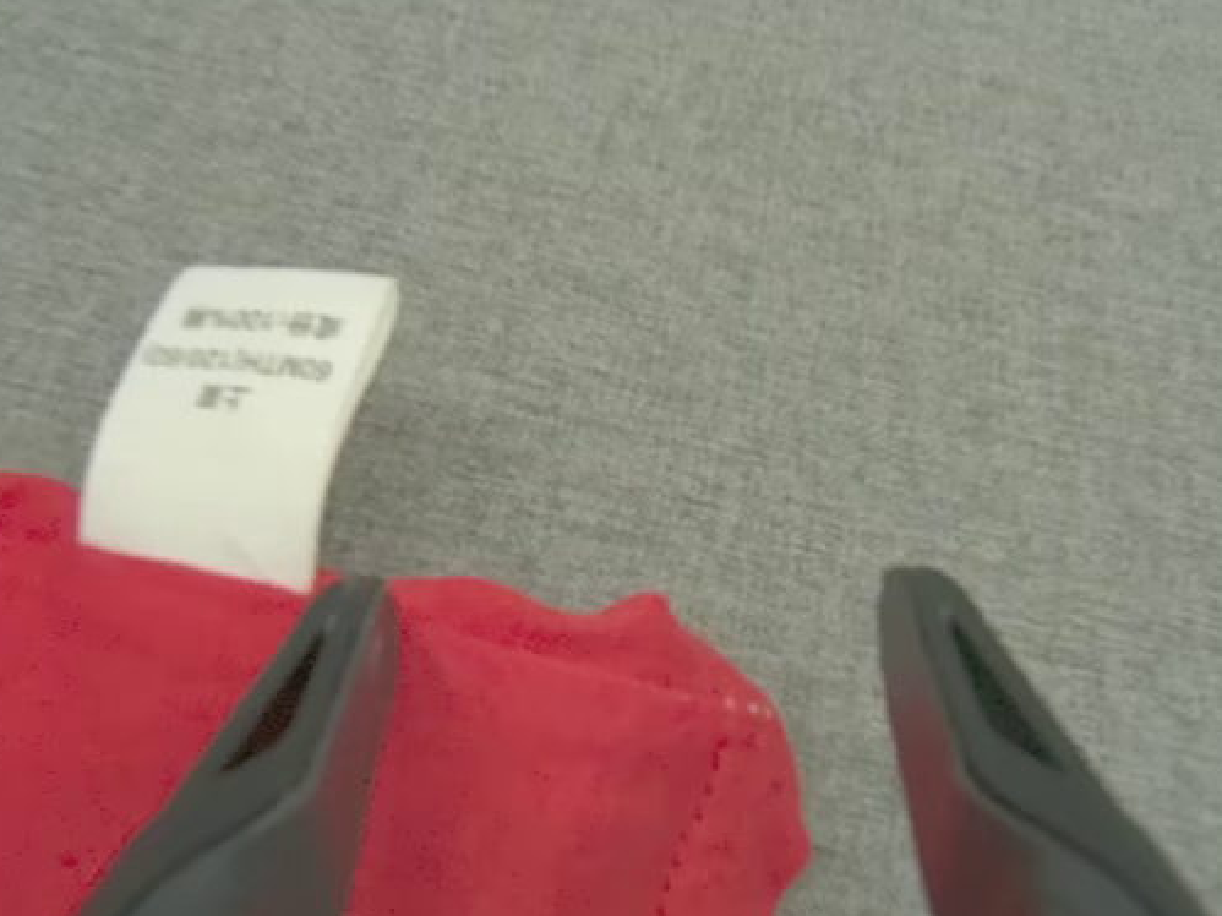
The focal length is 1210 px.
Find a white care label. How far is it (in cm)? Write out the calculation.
Position in the image: (241, 420)
Opposite edges: (186, 564), (279, 267)
Apparent size = sqrt((279 - 186)**2 + (564 - 267)**2) = 311 px
Real size ~ 3.2 cm
Depth = focal length * real size / apparent size = 1210 * 3.2 / 311 = 12.5 cm
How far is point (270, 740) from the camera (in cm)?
9.0
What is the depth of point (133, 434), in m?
0.121
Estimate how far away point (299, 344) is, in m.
0.120
